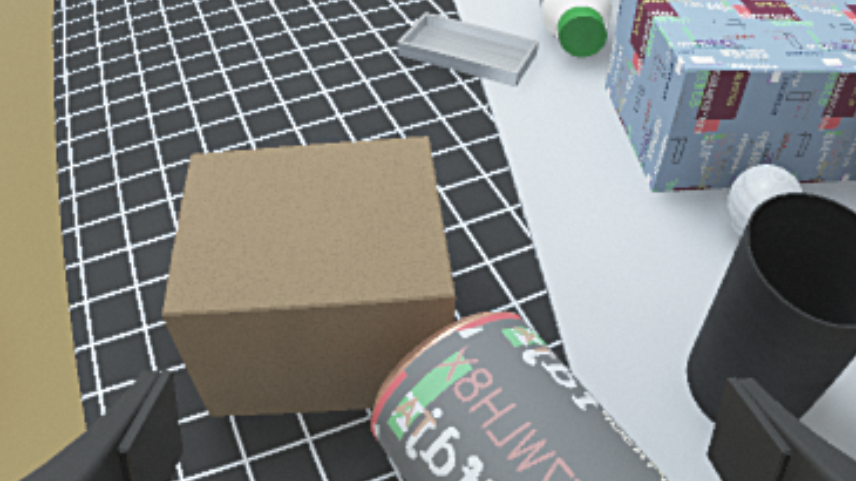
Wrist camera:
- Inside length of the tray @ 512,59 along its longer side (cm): 8
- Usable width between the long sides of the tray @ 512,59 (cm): 4
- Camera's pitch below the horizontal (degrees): 48
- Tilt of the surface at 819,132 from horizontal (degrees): 90
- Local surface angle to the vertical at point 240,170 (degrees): 90
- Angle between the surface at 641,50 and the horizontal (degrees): 90
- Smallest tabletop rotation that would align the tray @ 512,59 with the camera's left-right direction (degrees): 25
